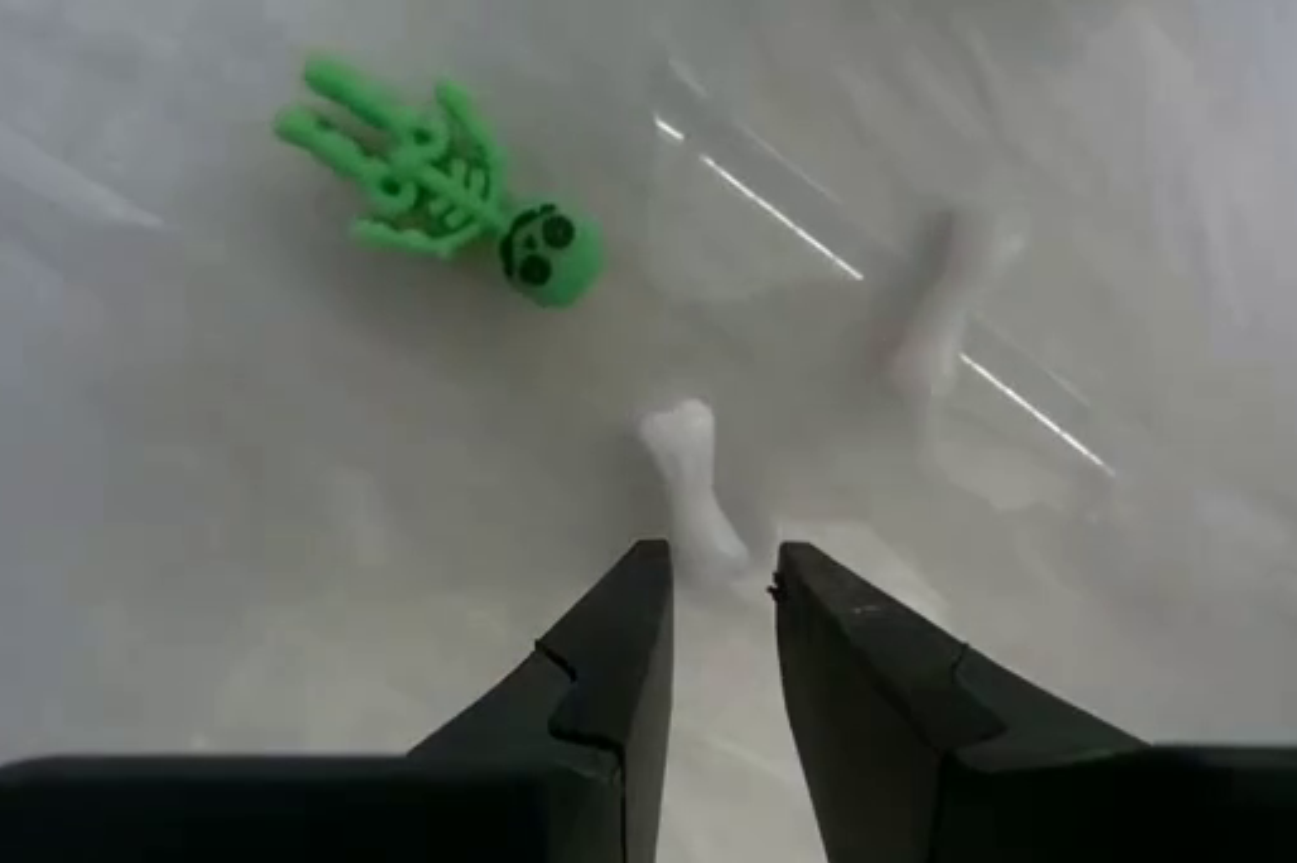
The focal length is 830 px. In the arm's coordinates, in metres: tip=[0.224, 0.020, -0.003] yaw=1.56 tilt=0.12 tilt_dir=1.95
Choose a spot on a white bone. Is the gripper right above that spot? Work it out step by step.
White bone: pixel (695, 480)
Going straight down, the gripper lands at: (735, 568)
Error right in the picture ~ -0.005 m
Error up in the picture ~ 0.014 m
Picture right, in the arm's axes = (cos(yaw), sin(yaw)) = (cos(1.56), sin(1.56)) = (0.011, 1.000)
Picture up, in the arm's axes = (-sin(yaw), cos(yaw)) = (-1.000, 0.011)
Move = error right * picture right + error up * picture up = -0.005 * (0.011, 1.000) + 0.014 * (-1.000, 0.011) = (-0.014, -0.005) m
Goal = tip + move = (0.224, 0.020) + (-0.014, -0.005) = (0.210, 0.015) m
Length of the move = sqrt((-0.014)**2 + (-0.005)**2) = 0.015 m
Lined up (within 0.02 m)? 0.015 < 0.02, so yes
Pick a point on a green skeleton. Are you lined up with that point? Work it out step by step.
Green skeleton: pixel (447, 182)
Going straight down, the gripper lands at: (735, 568)
Error right in the picture ~ -0.034 m
Error up in the picture ~ 0.052 m
Picture right, in the arm's axes = (cos(yaw), sin(yaw)) = (cos(1.56), sin(1.56)) = (0.011, 1.000)
Picture up, in the arm's axes = (-sin(yaw), cos(yaw)) = (-1.000, 0.011)
Move = error right * picture right + error up * picture up = -0.034 * (0.011, 1.000) + 0.052 * (-1.000, 0.011) = (-0.052, -0.033) m
Goal = tip + move = (0.224, 0.020) + (-0.052, -0.033) = (0.172, -0.013) m
Length of the move = sqrt((-0.052)**2 + (-0.033)**2) = 0.062 m
Lined up (within 0.02 m)? 0.062 >= 0.02, so no
